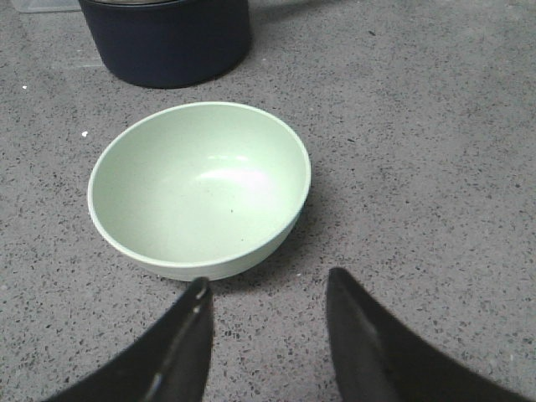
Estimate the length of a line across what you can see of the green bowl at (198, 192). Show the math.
True span ≈ 13.0 cm
Edges: (88, 191), (307, 191)
Span in the image = 307 - 88 = 219 px
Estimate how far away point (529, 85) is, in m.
0.382
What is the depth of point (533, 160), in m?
0.322
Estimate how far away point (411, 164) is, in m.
0.325
